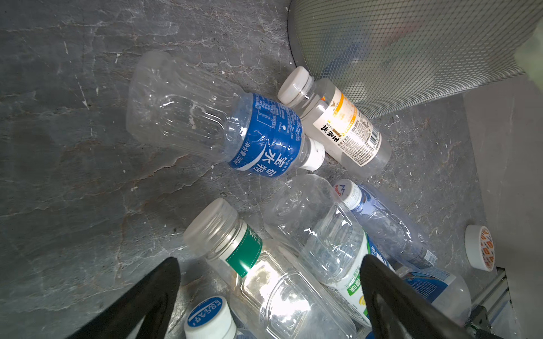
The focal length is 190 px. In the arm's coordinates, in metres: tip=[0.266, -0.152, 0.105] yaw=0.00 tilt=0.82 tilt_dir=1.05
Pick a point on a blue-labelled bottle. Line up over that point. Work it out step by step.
Blue-labelled bottle: at (191, 112)
Going straight down, the gripper lands at: (237, 250)
Offset right in the image ≈ -0.040 m
Offset up in the image ≈ 0.084 m
Image right, in the arm's axes = (cos(yaw), sin(yaw)) = (cos(0.00), sin(0.00)) = (1.000, 0.000)
Image up, in the arm's axes = (-sin(yaw), cos(yaw)) = (0.000, 1.000)
Move = offset right × image right + offset up × image up = -0.040 × (1.000, 0.000) + 0.084 × (0.000, 1.000) = (-0.040, 0.084) m
Goal = tip + move = (0.266, -0.152) + (-0.040, 0.084) = (0.226, -0.068) m
Length of the move = √((-0.040)² + 0.084²) = 0.093 m
Already lined up (within 0.02 m)? 0.093 ≥ 0.02, so no
